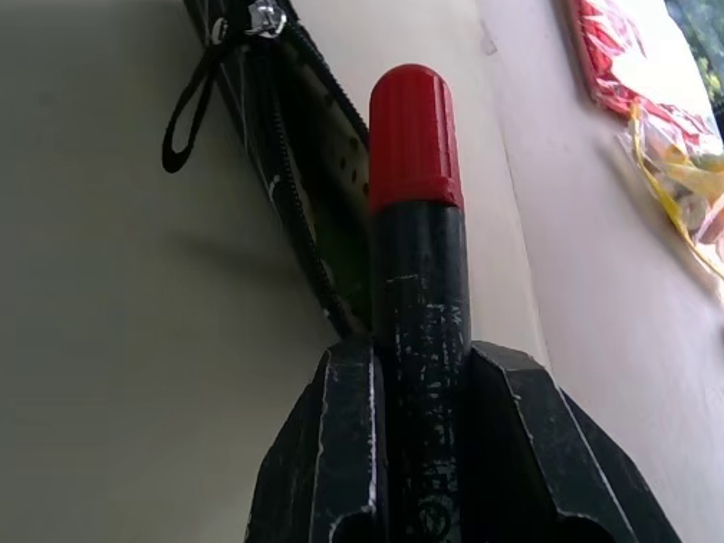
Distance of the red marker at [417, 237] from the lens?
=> 0.097 meters
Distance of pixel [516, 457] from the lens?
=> 0.065 meters
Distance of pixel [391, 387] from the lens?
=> 0.085 meters
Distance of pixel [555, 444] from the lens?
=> 0.064 meters
